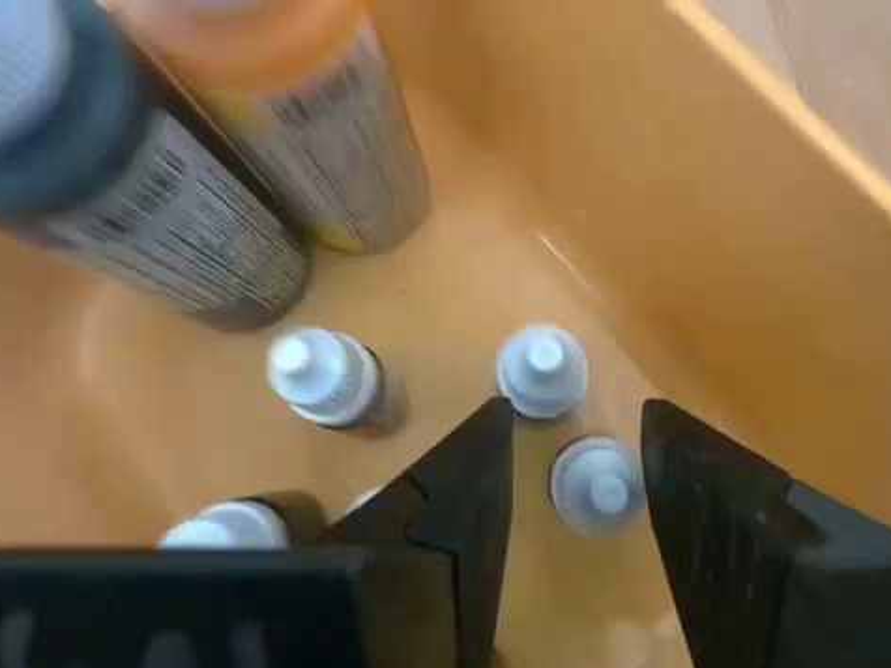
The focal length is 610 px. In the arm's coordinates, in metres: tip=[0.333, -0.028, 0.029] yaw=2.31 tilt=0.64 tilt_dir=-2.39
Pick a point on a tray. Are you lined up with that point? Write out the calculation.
Tray: pixel (442, 281)
Going straight down, the gripper lands at: (582, 439)
Error right in the image ≈ -0.032 m
Error up in the image ≈ 0.044 m
Image right, in the arm's axes = (cos(yaw), sin(yaw)) = (cos(2.31), sin(2.31)) = (-0.674, 0.739)
Image up, in the arm's axes = (-sin(yaw), cos(yaw)) = (-0.739, -0.674)
Move = error right * image right + error up * image up = -0.032 * (-0.674, 0.739) + 0.044 * (-0.739, -0.674) = (-0.011, -0.053) m
Goal = tip + move = (0.333, -0.028) + (-0.011, -0.053) = (0.322, -0.081) m
Distance to move = sqrt((-0.011)^2 + (-0.053)^2) = 0.054 m
Lined up (within 0.02 m)? 0.054 >= 0.02, so no
